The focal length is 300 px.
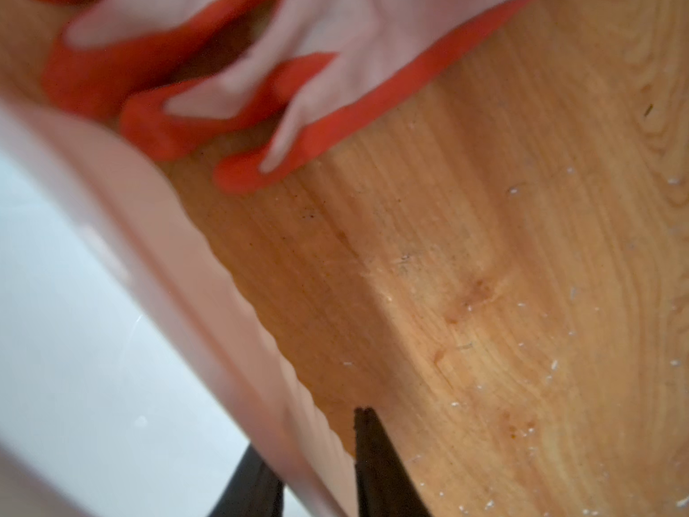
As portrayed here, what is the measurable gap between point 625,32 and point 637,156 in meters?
0.05

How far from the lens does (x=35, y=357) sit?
0.337 feet

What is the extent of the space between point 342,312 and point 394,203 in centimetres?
4.9

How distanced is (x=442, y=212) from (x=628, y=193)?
84mm

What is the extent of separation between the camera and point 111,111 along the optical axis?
8.9 centimetres

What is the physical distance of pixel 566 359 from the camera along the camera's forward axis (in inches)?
6.65

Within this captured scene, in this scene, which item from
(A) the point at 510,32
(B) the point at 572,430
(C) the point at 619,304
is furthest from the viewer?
(B) the point at 572,430

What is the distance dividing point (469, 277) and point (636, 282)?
88 millimetres

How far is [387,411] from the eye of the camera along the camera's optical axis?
15.8 cm

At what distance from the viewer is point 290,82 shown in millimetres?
95

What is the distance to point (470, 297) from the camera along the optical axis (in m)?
0.14

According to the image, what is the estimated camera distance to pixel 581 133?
0.13m

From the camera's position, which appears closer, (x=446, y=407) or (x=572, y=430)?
(x=446, y=407)

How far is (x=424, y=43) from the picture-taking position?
0.10m

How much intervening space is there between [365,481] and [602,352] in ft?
0.55

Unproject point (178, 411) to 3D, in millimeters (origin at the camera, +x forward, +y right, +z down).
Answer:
(123, -71, 61)

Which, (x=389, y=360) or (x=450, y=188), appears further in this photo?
(x=389, y=360)

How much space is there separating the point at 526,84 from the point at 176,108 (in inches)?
4.83

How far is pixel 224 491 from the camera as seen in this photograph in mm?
63

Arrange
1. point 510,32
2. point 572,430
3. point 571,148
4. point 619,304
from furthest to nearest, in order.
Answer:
point 572,430, point 619,304, point 571,148, point 510,32

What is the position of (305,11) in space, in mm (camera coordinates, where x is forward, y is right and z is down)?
(90, -12, -71)

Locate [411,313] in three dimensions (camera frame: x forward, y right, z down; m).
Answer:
(0.140, 0.030, 0.023)

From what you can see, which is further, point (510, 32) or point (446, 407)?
point (446, 407)
